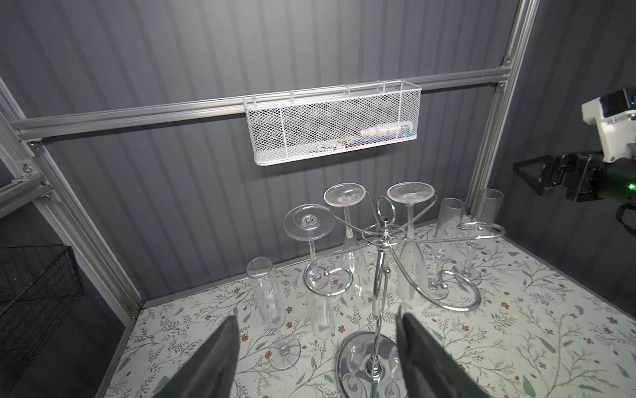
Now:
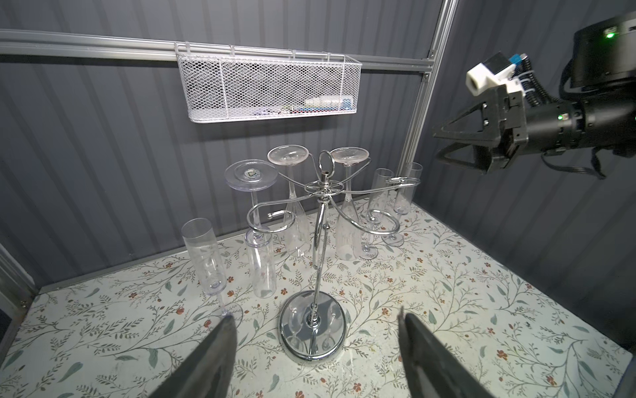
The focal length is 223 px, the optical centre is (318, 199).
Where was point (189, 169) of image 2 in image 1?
[254, 203]
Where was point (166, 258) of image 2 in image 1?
[234, 283]
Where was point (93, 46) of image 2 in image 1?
[185, 111]
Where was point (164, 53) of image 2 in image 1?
[235, 107]
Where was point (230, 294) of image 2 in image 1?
[288, 325]
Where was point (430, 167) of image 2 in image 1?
[512, 186]
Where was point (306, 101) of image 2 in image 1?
[361, 132]
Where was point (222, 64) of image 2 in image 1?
[282, 109]
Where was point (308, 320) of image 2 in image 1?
[368, 368]
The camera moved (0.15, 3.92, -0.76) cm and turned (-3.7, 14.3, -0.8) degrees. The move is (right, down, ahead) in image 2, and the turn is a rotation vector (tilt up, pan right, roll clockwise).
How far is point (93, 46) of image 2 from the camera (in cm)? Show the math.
Same point in image 1: (185, 111)
Lens distortion: small, but non-square pixels can throw off triangulation
Estimated depth ≈ 39.2 cm
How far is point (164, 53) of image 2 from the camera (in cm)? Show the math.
Same point in image 1: (235, 107)
Lens distortion: small, but non-square pixels can throw off triangulation
Estimated depth ≈ 43.9 cm
